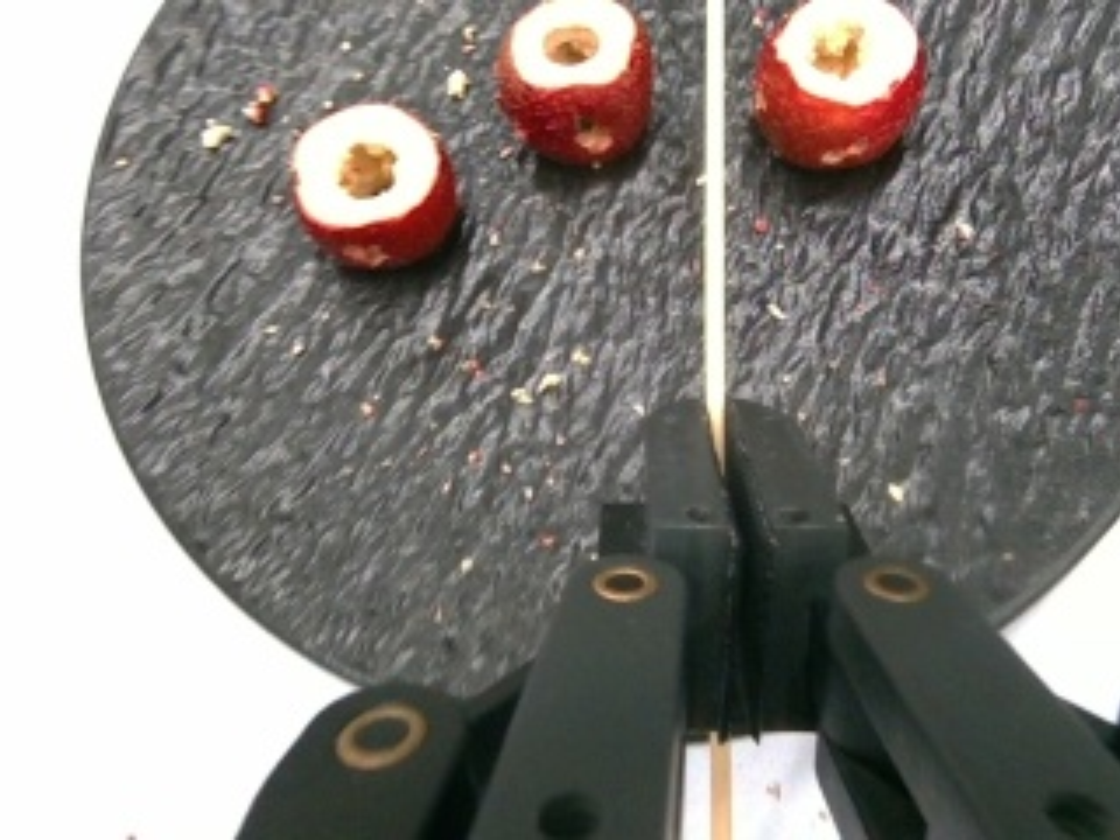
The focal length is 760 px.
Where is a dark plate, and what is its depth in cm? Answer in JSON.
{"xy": [974, 285], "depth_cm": 13.9}
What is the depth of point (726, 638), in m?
0.080
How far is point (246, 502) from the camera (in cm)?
12.9
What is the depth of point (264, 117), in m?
0.155
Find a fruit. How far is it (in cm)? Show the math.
Location: (841, 68)
Endpoints: (754, 84), (922, 84)
Apparent size = 922 - 754 = 168 px
Real size ≈ 3.0 cm
Depth = focal length × real size / apparent size = 760 × 3.0 / 168 = 13.6 cm
